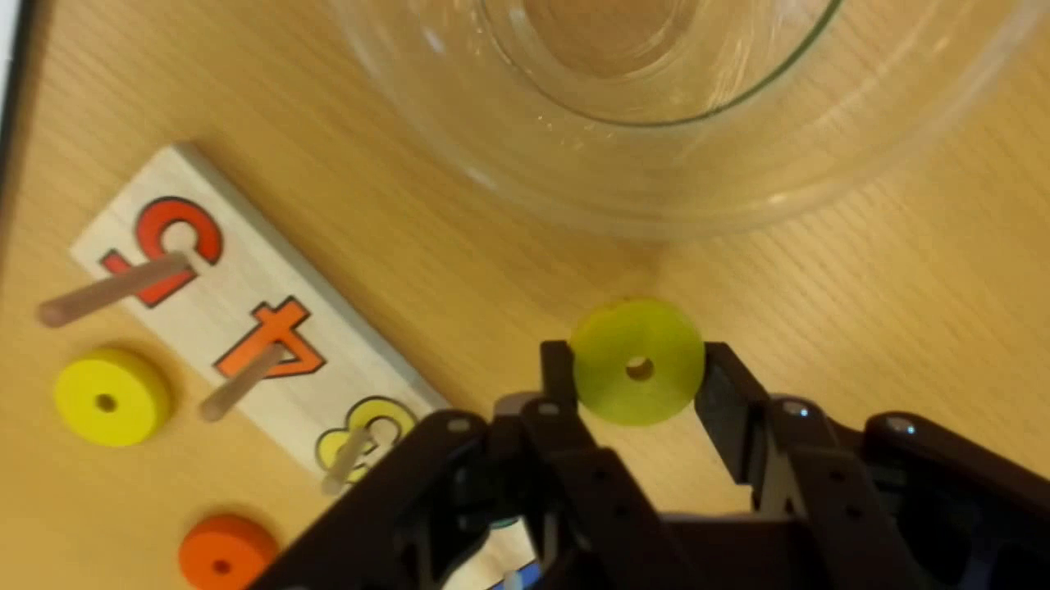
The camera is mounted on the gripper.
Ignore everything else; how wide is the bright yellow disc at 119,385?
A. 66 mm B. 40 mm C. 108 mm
B.
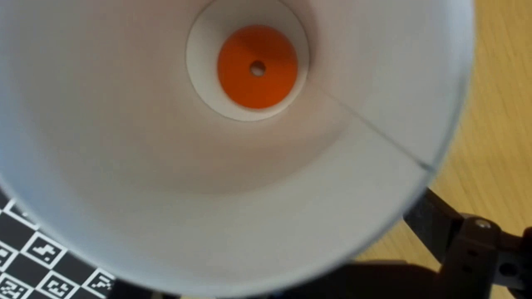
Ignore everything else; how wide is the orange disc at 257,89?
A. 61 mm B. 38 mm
B.
